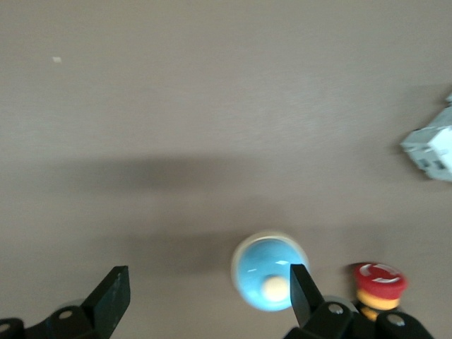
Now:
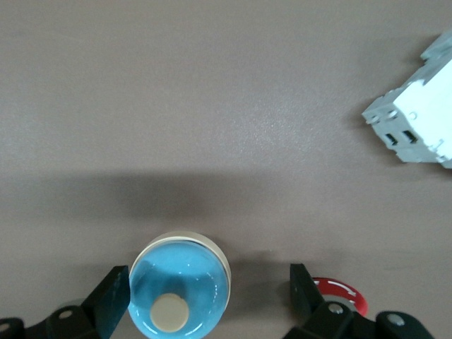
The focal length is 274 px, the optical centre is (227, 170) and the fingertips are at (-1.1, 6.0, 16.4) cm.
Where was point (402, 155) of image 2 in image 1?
[430, 174]
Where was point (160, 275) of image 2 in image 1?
[263, 263]
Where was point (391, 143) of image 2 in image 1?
[422, 165]
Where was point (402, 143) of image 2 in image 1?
[431, 168]
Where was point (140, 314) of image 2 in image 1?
[252, 286]
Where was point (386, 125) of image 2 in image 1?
[420, 154]
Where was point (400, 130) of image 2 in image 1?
[431, 160]
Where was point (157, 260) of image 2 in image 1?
[256, 253]
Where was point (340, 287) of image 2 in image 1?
[383, 270]
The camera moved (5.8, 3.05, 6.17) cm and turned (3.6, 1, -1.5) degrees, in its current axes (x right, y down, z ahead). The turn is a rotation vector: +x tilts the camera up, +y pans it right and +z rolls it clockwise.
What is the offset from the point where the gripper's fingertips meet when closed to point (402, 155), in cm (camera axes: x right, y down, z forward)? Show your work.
Same point in image 1: (430, 174)
Lens distortion: small
Corrected for the turn = (430, 174) rotated by (-3.6, -1, 1.5) degrees = (423, 196)
Shift in y = 196 - 155 = 41 px
Pixels from centre = 196 - 170 = 26 px
Depth = (focal length · move down - pixels from centre · move ahead) / shift = (274 · 3.05 - 26 · 6.17) / 41 = (835.7 - 160.42) / 41 = 675.28 / 41 = 16.5 cm
Right of the camera = (x - centre x) · depth / focal length = (402 - 227) · 16.5 / 274 = 10.5 cm
Down from the camera = (y - centre y) · depth / focal length = (155 - 170) · 16.5 / 274 = -0.9 cm
From the fingertips = (right, down, depth) - fingertips = (10.5, -0.9, 16.5) - (-1.1, 6.0, 16.4) = (11.6, -6.9, 0.1) cm
Between the fingers? no
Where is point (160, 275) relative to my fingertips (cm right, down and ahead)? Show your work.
Same point in image 1: (263, 263)
Lens distortion: small
Corrected for the turn = (263, 263) rotated by (-3.6, -1, 1.5) degrees = (256, 283)
Shift in x = 256 - 160 = 96 px
Pixels from centre = 256 - 227 = 29 px
Depth = (focal length · move right - pixels from centre · move ahead) / shift = (274 · 5.8 - 29 · 6.17) / 96 = (1589.2 - 178.93) / 96 = 1410.27 / 96 = 14.7 cm
Right of the camera = (x - centre x) · depth / focal length = (160 - 227) · 14.7 / 274 = -3.6 cm
Down from the camera = (y - centre y) · depth / focal length = (275 - 170) · 14.7 / 274 = 5.6 cm
From the fingertips = (right, down, depth) - fingertips = (-3.6, 5.6, 14.7) - (-1.1, 6.0, 16.4) = (-2.5, -0.4, -1.7) cm
Between the fingers? maybe
